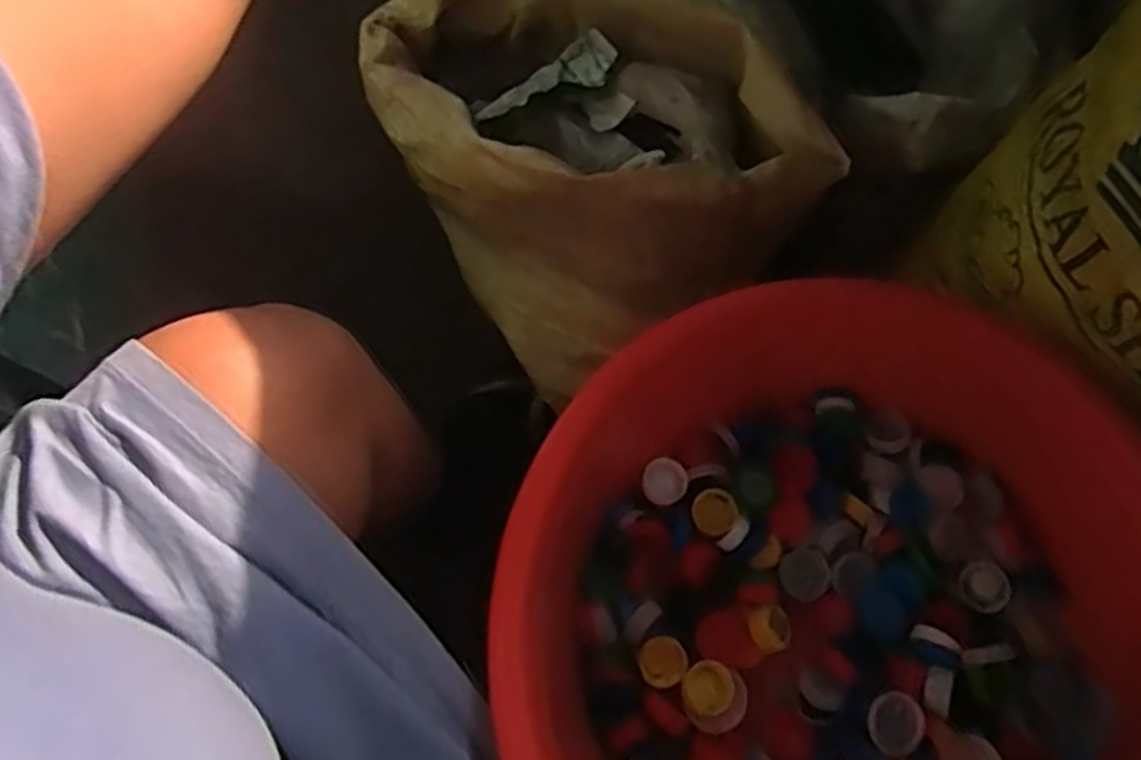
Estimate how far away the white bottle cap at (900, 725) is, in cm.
52.3
